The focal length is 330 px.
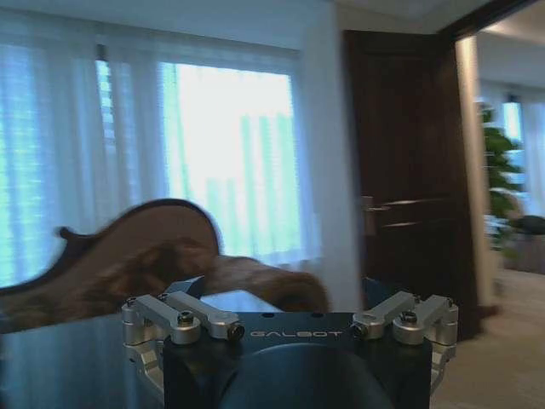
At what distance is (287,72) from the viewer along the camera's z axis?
8.717 ft

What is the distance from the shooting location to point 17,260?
1.834 meters

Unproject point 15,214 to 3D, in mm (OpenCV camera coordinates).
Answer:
(-1423, 46, 1843)

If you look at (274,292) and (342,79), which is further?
(342,79)

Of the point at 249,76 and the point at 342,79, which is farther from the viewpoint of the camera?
the point at 249,76

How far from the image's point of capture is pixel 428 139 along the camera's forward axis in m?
2.026

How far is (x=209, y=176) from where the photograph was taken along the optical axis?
2.350 meters

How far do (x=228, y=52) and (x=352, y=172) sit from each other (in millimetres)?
1344

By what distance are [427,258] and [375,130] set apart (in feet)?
2.796

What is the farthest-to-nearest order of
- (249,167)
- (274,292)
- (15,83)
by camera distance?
(249,167) > (15,83) > (274,292)

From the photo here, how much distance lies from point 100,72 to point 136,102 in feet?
0.875

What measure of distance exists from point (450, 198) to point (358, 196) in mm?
608

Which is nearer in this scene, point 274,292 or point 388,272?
point 274,292

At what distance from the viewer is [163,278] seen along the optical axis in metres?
1.548

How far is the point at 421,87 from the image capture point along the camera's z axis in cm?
202.9

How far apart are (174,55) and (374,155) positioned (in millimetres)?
1515

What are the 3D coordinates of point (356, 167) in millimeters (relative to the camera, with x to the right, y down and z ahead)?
(500, -224, 1925)

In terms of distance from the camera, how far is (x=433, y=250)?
6.741 ft

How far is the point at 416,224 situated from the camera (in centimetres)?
200.9

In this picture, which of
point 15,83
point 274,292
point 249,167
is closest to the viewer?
point 274,292

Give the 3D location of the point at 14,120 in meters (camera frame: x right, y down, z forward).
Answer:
(-1.444, -0.485, 1.866)

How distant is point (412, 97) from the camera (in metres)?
2.016

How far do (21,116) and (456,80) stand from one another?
255.7 centimetres
